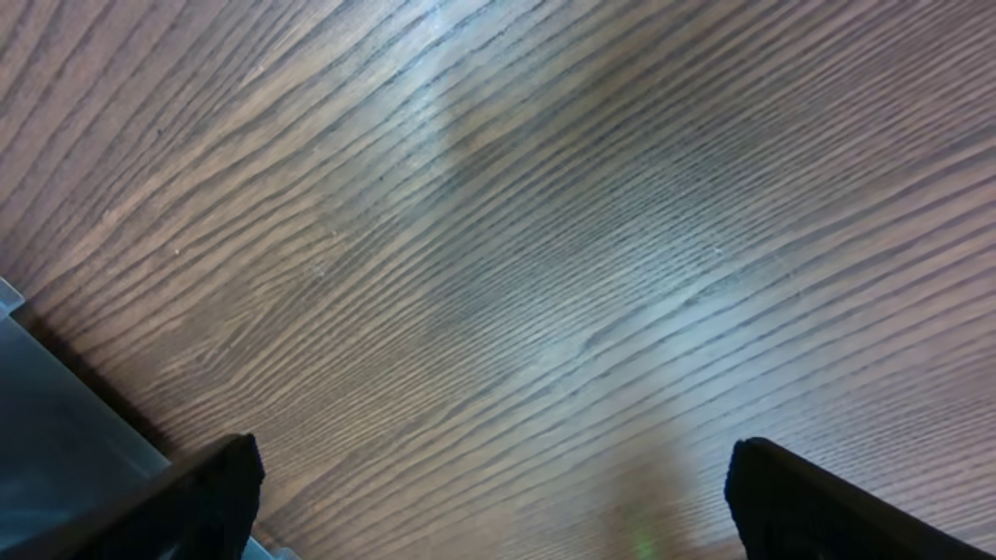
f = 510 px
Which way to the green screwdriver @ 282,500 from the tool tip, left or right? not in this picture
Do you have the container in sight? yes
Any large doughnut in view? no
